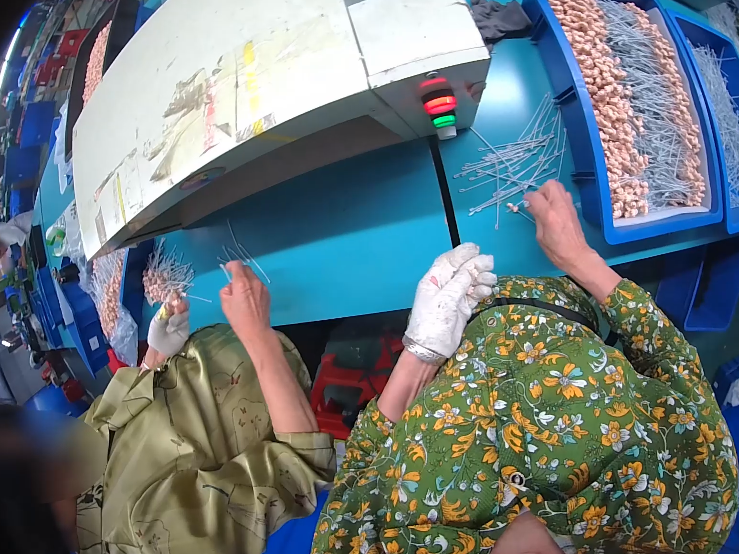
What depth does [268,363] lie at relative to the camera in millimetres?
398

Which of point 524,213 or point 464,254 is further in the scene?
point 524,213

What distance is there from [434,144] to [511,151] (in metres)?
0.123

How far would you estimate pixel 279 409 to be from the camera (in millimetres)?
378

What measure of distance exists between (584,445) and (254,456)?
1.263ft

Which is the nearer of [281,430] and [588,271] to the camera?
[588,271]

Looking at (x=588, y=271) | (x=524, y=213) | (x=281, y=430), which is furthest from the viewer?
(x=524, y=213)

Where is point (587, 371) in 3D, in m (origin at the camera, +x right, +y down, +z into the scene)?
(0.174, 0.076, 0.180)

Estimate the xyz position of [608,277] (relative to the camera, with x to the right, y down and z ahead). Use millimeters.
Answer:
(302, -2, 284)

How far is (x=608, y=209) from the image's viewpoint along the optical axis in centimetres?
28.7

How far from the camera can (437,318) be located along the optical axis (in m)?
0.298

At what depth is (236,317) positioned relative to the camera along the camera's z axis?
0.418 metres

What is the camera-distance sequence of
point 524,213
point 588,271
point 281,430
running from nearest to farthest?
point 588,271 < point 281,430 < point 524,213

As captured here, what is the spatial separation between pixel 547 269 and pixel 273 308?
527 mm

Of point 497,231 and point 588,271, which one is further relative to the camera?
point 497,231

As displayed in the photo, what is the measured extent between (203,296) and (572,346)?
74.0 cm

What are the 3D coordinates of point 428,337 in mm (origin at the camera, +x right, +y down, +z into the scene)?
(61, 62, 297)

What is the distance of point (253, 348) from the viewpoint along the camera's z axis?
404mm

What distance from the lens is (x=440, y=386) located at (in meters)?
0.254

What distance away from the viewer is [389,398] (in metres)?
0.319

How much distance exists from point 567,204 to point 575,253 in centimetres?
6.8

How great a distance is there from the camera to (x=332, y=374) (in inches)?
52.94

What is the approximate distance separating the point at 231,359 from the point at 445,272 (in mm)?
405
